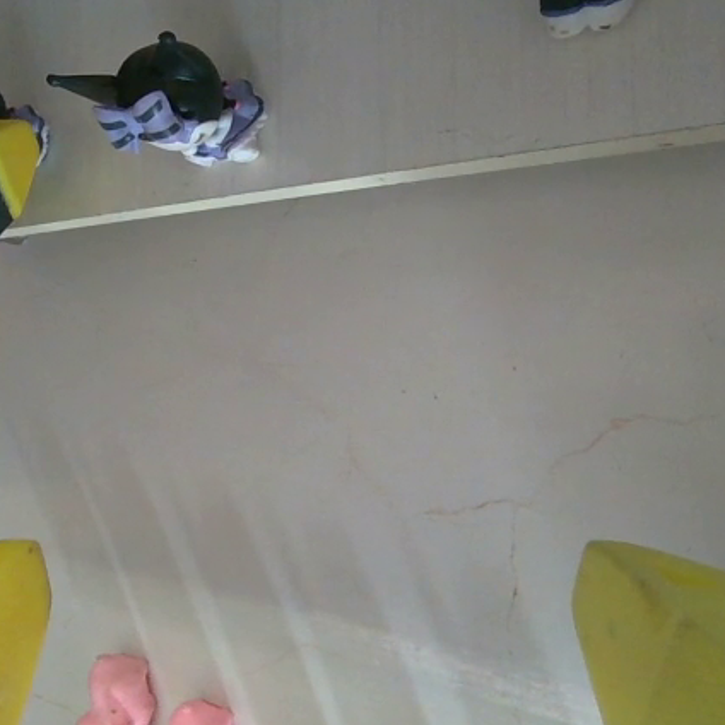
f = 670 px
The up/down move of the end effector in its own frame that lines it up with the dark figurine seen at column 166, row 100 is 4.5 centimeters up.
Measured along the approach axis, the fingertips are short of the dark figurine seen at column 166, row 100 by 13.9 centimeters.
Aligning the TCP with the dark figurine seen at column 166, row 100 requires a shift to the left.
